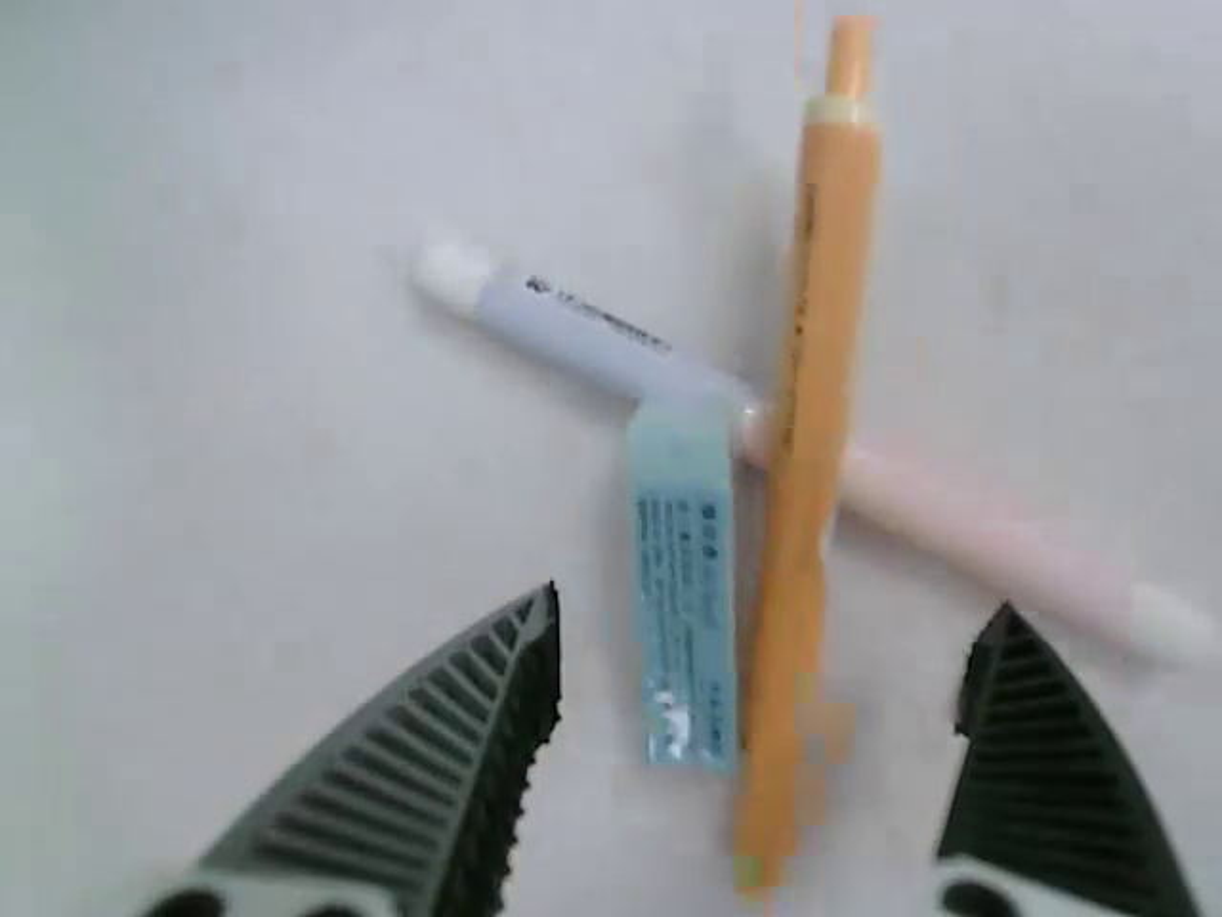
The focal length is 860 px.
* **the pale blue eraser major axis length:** 7 cm
